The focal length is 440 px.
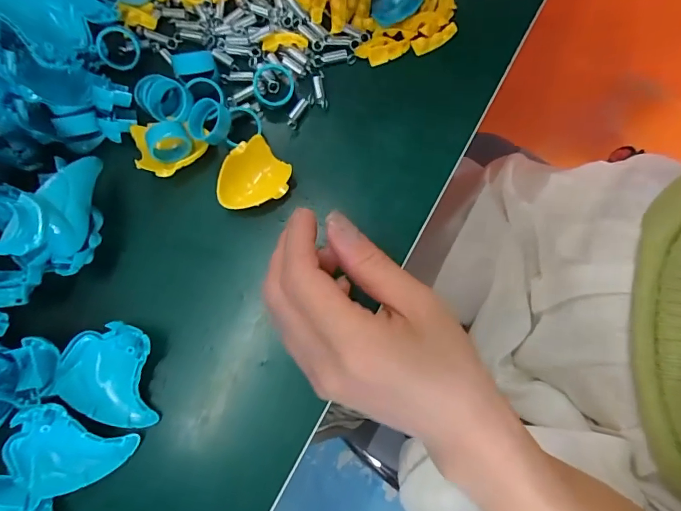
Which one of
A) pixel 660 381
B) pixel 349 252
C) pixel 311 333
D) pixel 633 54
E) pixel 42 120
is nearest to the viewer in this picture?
pixel 311 333

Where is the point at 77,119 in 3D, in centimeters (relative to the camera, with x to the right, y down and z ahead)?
(-15.6, -8.1, 25.9)

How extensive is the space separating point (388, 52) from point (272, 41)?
0.249ft

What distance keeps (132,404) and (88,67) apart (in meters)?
0.212

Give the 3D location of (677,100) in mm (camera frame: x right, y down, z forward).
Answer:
(415, -191, 538)

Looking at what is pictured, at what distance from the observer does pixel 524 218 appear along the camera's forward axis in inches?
15.33

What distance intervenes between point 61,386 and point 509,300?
1.168 ft

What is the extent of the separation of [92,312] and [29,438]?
7.2 centimetres

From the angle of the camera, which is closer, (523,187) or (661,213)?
(661,213)

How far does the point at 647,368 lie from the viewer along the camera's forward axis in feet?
1.001

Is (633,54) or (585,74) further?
(585,74)

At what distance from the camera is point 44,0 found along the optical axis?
10.39 inches

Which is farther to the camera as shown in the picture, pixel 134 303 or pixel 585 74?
pixel 585 74

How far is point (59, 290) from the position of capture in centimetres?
26.4

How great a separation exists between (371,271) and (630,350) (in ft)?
0.802

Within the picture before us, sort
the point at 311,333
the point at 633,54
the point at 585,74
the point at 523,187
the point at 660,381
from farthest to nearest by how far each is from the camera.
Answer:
the point at 585,74, the point at 633,54, the point at 523,187, the point at 660,381, the point at 311,333

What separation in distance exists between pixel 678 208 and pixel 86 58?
42.9cm

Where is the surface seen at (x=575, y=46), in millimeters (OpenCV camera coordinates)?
(319, -284, 595)

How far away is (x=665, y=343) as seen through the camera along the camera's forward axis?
0.295 metres

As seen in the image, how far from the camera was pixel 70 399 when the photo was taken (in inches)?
9.26

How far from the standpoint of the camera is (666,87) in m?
0.536

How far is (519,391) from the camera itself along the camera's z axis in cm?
38.8

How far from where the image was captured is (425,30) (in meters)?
0.286
